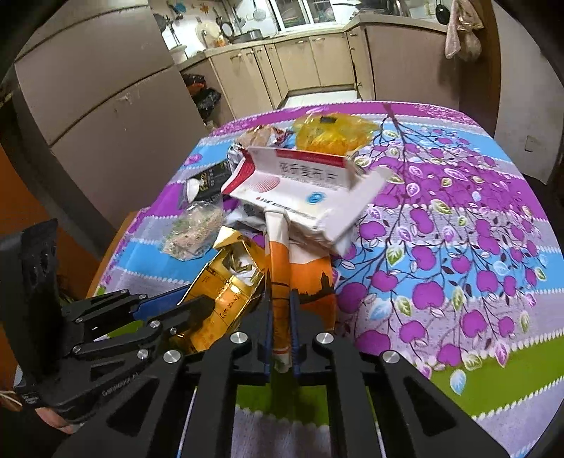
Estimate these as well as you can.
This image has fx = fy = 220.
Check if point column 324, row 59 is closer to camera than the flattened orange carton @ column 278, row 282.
no

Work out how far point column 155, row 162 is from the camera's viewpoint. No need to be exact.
I'd say 58 centimeters.

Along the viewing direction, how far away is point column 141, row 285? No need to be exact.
That's 22 centimeters.

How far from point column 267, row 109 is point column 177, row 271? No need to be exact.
I'd say 177 centimeters.

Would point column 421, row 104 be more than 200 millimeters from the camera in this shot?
yes

